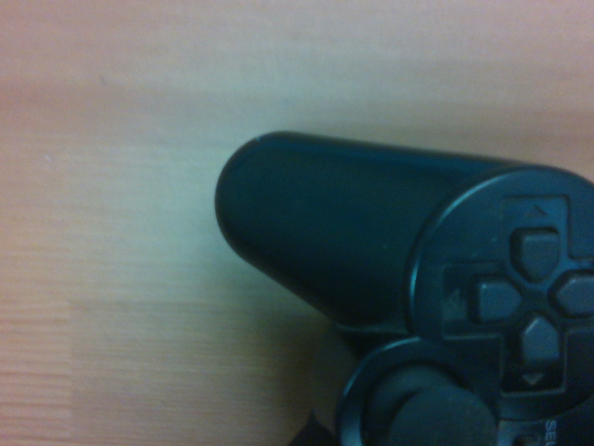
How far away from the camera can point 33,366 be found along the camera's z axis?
0.442ft

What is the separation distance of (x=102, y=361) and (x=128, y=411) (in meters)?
0.014

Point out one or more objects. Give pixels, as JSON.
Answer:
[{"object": "gamepad", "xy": [371, 242]}]

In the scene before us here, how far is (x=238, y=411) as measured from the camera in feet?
0.450

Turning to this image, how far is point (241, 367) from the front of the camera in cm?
13.6

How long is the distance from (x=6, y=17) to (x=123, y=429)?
100 millimetres

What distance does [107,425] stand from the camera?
13.6 cm

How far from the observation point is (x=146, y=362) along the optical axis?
13.5 cm

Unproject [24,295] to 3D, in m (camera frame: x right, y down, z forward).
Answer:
(-0.064, 0.017, 0.133)

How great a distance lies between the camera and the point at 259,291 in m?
0.135

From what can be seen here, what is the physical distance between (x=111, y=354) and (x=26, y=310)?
0.022m

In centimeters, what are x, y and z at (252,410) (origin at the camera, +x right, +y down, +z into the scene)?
(-1.1, 4.5, 13.7)

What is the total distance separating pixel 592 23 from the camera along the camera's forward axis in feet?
0.441

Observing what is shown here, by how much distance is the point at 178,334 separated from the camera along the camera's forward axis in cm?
13.5
